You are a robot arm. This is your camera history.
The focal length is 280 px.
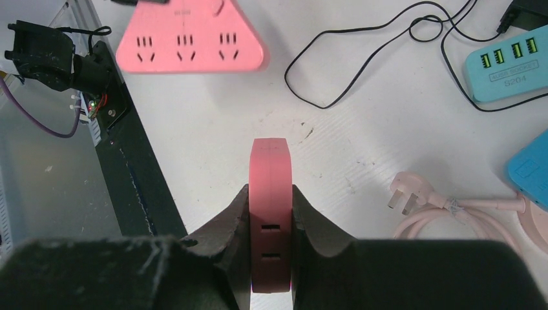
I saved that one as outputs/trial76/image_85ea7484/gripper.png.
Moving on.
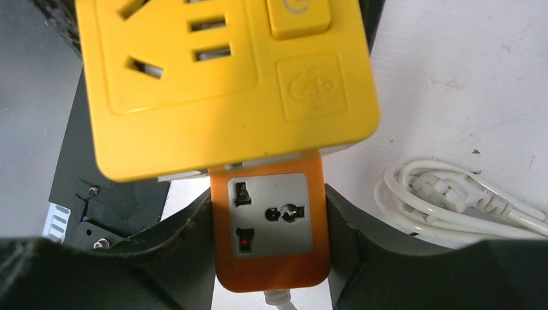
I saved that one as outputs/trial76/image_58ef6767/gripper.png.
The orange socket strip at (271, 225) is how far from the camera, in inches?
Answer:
4.6 inches.
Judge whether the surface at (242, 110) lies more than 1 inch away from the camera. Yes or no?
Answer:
Yes.
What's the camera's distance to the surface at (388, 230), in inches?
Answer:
3.3 inches.
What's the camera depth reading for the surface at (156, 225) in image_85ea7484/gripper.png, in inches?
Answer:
17.4 inches.
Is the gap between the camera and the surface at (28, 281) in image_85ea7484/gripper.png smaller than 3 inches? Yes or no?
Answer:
Yes.
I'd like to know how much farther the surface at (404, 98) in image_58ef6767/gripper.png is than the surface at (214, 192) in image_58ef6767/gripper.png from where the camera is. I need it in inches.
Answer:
3.9 inches.
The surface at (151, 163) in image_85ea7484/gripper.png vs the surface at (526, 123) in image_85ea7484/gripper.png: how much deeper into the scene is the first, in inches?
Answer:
8.1 inches.
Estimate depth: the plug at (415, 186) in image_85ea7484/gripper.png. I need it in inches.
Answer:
10.5 inches.
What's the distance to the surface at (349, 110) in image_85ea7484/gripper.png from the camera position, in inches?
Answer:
13.2 inches.
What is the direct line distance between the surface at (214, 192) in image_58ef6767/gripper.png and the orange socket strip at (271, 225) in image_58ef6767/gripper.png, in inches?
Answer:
1.1 inches.
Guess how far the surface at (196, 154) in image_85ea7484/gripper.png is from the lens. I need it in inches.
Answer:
16.8 inches.
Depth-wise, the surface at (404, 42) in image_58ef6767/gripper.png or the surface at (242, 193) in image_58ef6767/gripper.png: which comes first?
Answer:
The surface at (242, 193) in image_58ef6767/gripper.png.
